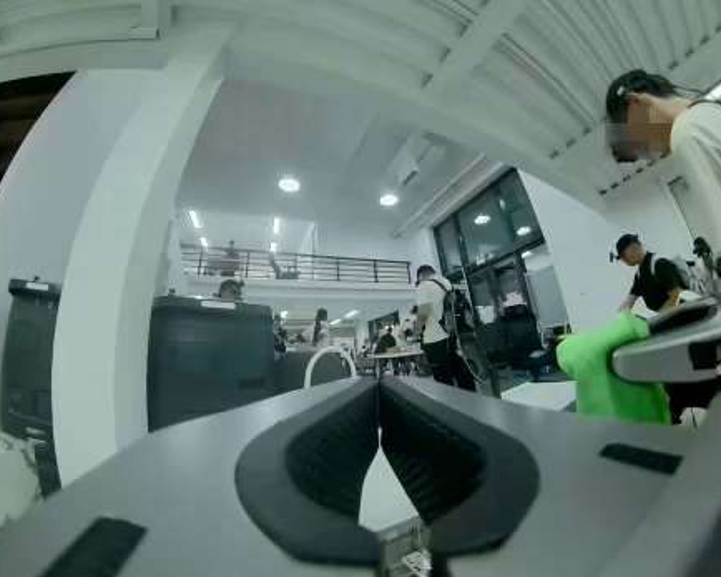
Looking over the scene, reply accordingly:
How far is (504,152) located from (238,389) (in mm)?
2619

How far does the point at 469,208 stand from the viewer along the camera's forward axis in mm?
6242

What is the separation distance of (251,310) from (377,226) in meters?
7.194

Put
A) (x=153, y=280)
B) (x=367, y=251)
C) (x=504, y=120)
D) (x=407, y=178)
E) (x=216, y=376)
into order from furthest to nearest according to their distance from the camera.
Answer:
1. (x=367, y=251)
2. (x=407, y=178)
3. (x=504, y=120)
4. (x=216, y=376)
5. (x=153, y=280)

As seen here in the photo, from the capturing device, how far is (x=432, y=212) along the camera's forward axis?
6.802 metres

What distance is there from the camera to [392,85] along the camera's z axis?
1.319m

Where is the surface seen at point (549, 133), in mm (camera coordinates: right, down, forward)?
(1937, -1552, 1866)

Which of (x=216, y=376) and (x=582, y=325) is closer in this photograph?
(x=216, y=376)

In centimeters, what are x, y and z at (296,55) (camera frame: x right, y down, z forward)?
(-39.4, -132.0, 106.3)

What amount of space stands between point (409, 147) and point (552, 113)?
3.553m

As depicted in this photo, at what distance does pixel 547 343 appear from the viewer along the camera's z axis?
8.753 ft

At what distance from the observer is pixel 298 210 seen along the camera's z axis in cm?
663.5

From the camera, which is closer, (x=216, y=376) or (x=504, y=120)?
(x=216, y=376)

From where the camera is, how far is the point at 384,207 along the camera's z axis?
680.6cm

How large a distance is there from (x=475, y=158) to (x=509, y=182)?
1.007 meters

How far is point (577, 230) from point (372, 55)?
427.0cm

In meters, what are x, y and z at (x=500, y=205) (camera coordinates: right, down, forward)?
(3.380, -1.956, 5.260)

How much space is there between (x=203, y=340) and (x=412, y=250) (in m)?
7.386

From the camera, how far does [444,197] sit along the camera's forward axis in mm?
6219

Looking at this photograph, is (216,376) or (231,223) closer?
(216,376)

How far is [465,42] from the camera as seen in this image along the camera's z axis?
1074 millimetres

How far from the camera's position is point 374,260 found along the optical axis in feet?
24.354

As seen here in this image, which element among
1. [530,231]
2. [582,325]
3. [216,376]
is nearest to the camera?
[216,376]
